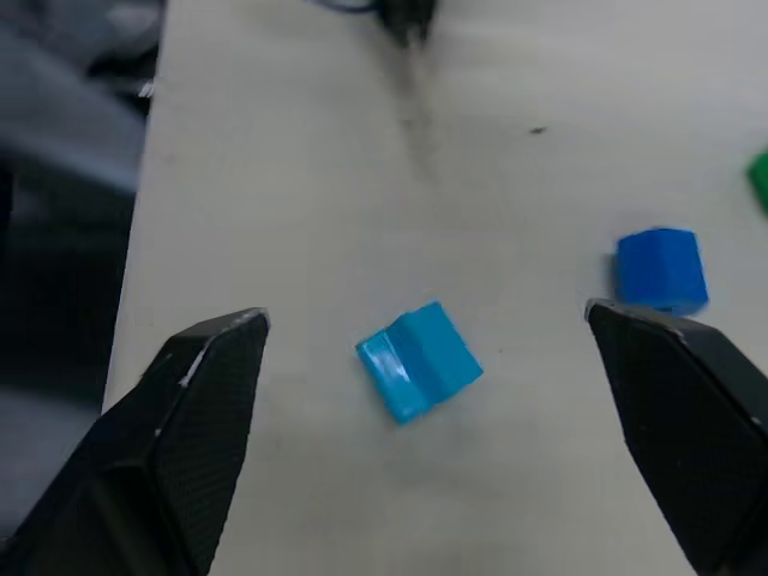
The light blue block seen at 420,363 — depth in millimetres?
154 mm.
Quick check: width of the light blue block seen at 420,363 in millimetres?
32 mm.
